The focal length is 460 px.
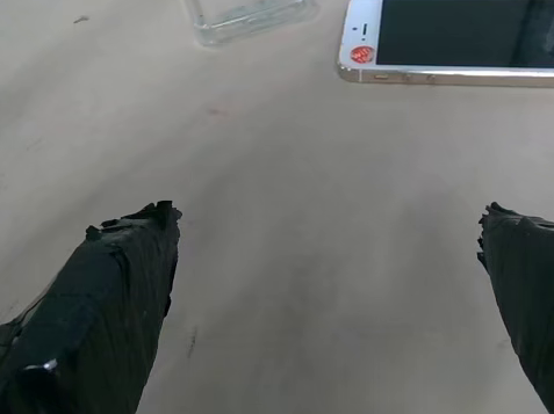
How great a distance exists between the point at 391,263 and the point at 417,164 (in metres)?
0.041

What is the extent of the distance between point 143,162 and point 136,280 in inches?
4.13

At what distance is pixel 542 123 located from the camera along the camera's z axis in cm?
15.8

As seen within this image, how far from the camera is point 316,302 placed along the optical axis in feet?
0.425

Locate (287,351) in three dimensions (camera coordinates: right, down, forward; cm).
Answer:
(0.3, 3.8, 12.2)

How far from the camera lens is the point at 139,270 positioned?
8.0cm

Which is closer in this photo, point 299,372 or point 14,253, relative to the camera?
point 299,372

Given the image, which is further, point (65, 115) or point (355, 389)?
point (65, 115)

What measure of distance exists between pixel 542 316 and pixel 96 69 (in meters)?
0.208

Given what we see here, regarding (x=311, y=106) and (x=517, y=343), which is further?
(x=311, y=106)

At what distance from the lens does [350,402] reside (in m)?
0.113

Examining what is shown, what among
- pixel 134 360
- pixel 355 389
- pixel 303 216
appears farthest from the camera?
pixel 303 216

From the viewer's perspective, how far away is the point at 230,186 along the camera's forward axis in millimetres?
159

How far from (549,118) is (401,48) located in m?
0.061

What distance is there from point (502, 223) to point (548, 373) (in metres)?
0.031

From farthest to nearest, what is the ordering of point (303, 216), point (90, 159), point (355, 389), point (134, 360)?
point (90, 159) → point (303, 216) → point (355, 389) → point (134, 360)

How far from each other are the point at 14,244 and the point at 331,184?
0.113 meters

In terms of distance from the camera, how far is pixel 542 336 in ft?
0.248

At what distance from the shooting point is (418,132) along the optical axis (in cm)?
16.4

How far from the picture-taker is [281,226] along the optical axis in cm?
14.6

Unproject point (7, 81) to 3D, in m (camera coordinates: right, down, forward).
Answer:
(-0.131, -0.061, 0.221)

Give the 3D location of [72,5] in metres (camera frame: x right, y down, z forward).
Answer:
(-0.115, -0.114, 0.254)

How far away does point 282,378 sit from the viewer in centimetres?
11.8
